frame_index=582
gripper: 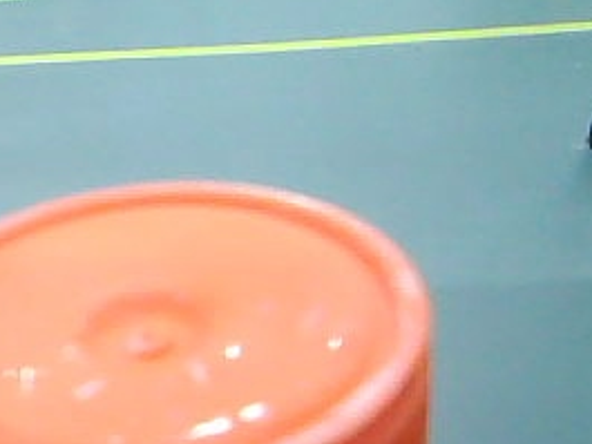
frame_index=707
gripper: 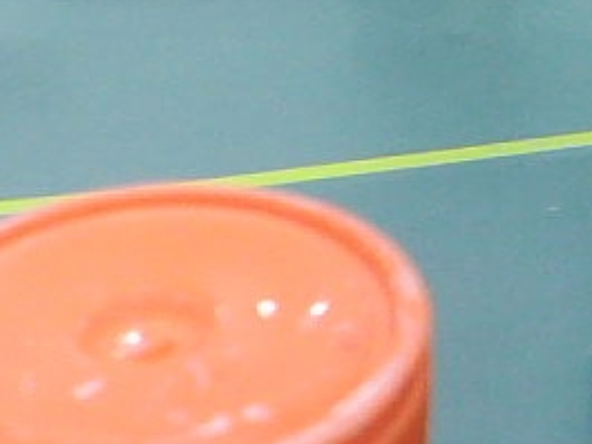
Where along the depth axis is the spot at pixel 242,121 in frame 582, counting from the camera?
258 cm

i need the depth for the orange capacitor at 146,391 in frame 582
8 cm

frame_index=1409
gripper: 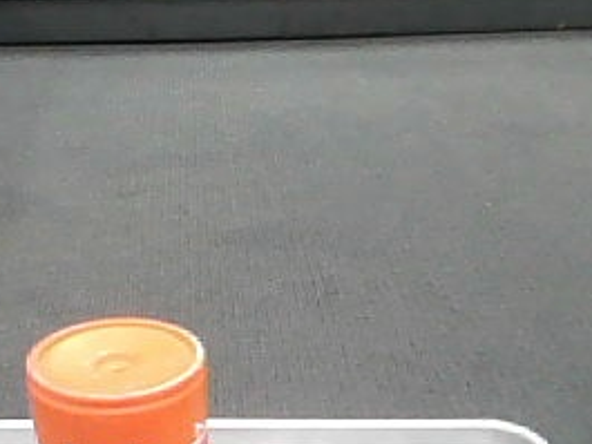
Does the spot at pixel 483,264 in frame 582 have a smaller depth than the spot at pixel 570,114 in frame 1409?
no

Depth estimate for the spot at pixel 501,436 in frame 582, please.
163 cm

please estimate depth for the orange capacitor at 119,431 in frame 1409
26 cm

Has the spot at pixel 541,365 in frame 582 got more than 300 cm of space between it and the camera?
no

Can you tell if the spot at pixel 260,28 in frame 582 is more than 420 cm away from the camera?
no

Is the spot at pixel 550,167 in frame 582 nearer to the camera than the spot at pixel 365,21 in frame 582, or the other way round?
the spot at pixel 550,167 in frame 582

